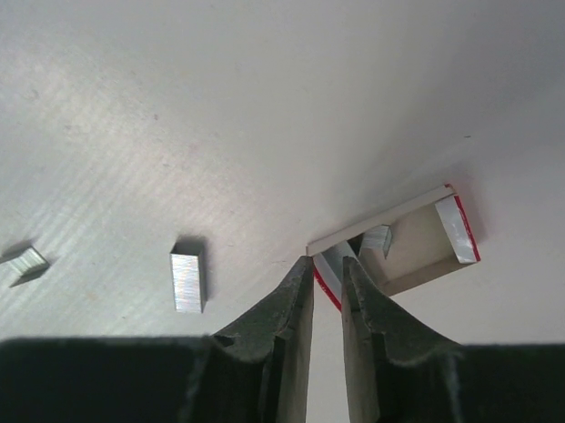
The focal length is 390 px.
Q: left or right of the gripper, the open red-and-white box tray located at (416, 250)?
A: right
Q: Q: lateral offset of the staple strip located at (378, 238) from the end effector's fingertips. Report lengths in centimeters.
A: 2.3 right
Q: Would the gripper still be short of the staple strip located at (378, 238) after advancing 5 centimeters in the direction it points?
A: no
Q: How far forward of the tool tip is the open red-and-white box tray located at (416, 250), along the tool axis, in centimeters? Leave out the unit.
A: 1.8
